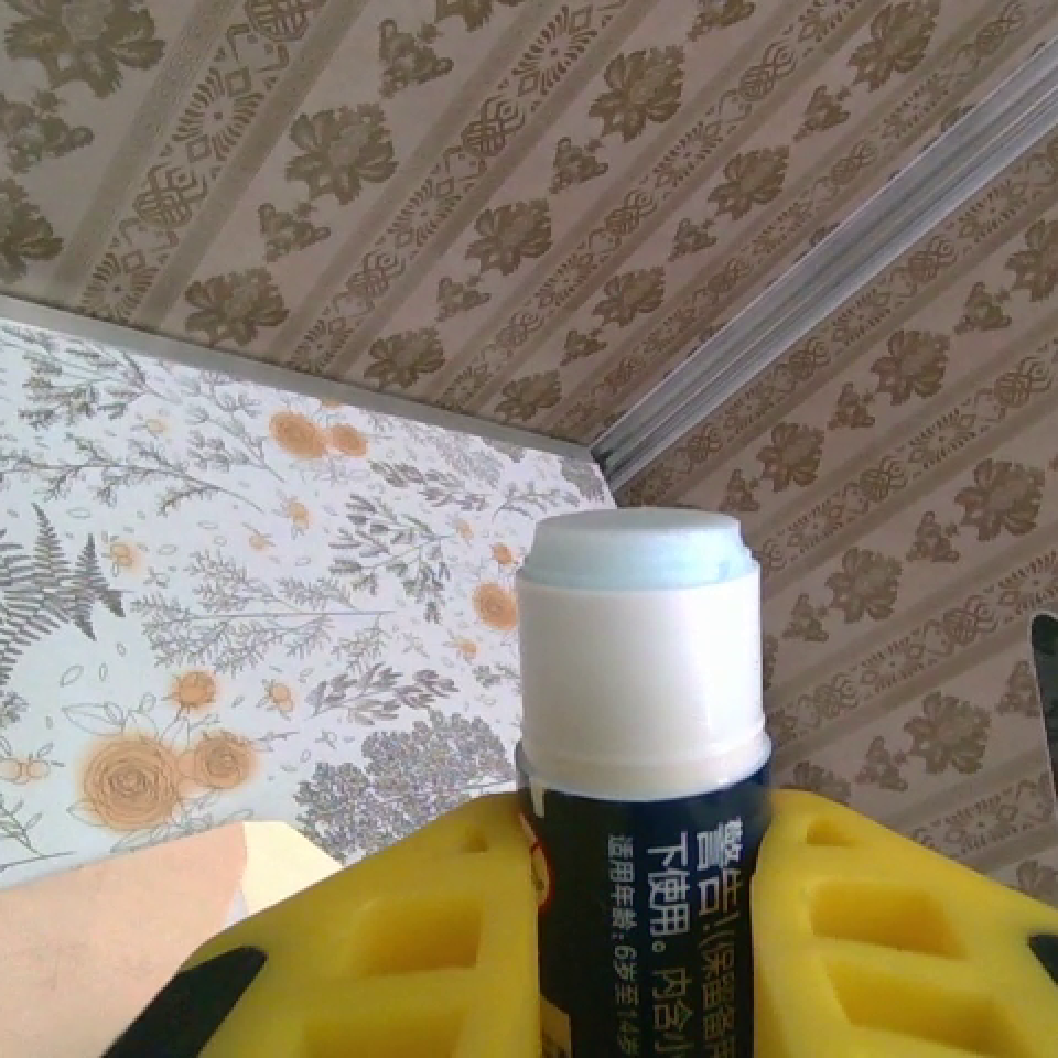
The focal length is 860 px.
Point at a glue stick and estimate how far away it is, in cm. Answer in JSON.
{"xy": [644, 748], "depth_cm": 7.4}
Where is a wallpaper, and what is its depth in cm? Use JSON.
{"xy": [217, 600], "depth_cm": 46.5}
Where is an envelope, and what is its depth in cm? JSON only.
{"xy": [71, 948], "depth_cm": 33.1}
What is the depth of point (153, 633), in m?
0.43
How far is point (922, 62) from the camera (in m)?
0.63
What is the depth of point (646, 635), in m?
0.07
